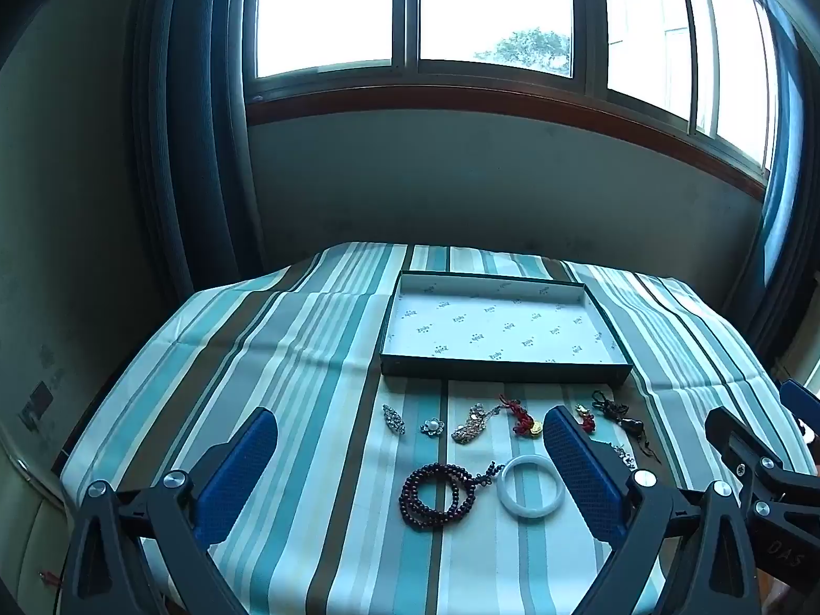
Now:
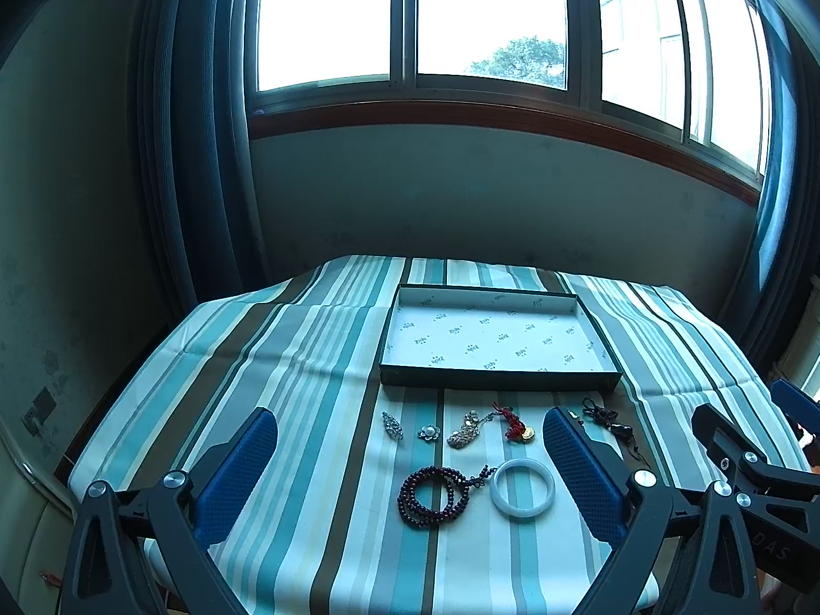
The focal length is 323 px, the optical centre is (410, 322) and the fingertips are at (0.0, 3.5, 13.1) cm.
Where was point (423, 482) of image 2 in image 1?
[426, 480]
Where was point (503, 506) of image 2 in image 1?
[511, 506]
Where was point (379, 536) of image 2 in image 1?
[379, 538]
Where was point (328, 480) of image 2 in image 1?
[326, 478]
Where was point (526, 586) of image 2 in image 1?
[534, 590]
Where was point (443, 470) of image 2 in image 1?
[447, 467]
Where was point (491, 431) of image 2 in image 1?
[497, 425]
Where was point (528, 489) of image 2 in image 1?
[536, 488]
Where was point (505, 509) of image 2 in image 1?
[512, 509]
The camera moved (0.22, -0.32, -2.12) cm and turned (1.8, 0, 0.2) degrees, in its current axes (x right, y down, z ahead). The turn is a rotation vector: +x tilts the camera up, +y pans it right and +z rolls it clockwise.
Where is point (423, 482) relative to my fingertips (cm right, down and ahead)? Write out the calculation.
Match in image 1: (426, 480)
Lens distortion: too large to triangulate
Estimated depth ≈ 29.6 cm
Right of the camera ≈ 1.4 cm
Down from the camera ≈ 16.1 cm
Offset = (right, down, depth) - fingertips = (1.4, 16.1, 29.6) - (0.0, 3.5, 13.1) = (1.4, 12.6, 16.5) cm
Is that point where the fingertips would close? no
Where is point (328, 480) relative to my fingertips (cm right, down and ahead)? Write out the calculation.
Match in image 1: (326, 478)
Lens distortion: too large to triangulate
Estimated depth ≈ 29.3 cm
Right of the camera ≈ -8.3 cm
Down from the camera ≈ 16.1 cm
Offset = (right, down, depth) - fingertips = (-8.3, 16.1, 29.3) - (0.0, 3.5, 13.1) = (-8.3, 12.6, 16.2) cm
Is that point where the fingertips would close? no
